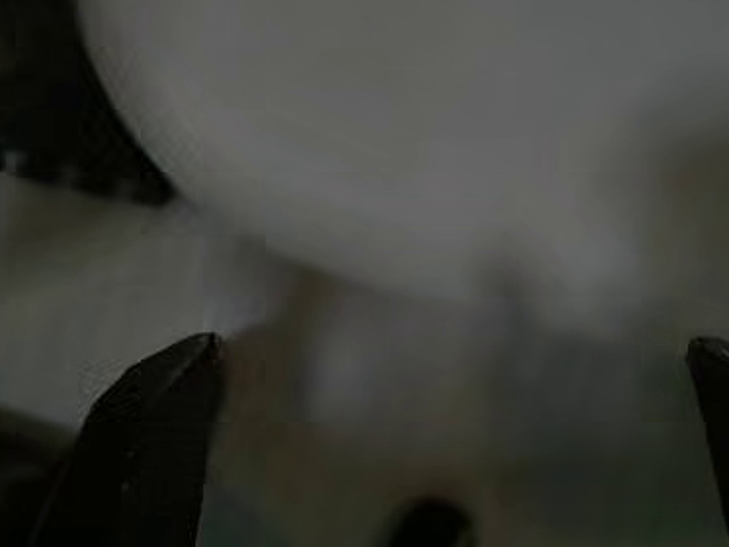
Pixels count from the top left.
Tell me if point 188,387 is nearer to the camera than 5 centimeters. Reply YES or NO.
NO
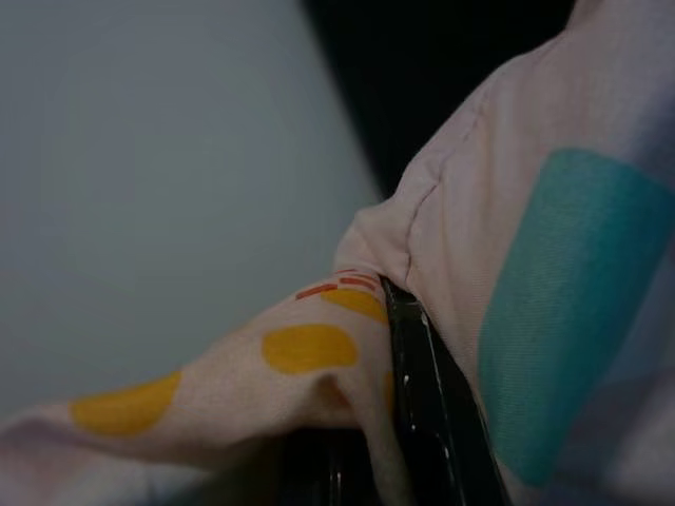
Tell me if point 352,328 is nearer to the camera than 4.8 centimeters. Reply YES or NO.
NO
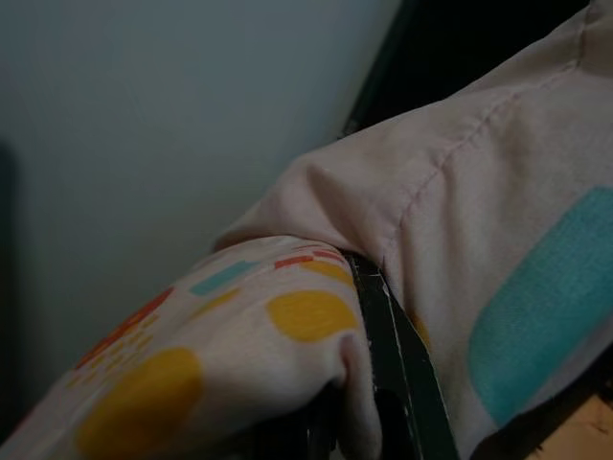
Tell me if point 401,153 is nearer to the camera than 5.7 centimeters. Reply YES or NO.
NO
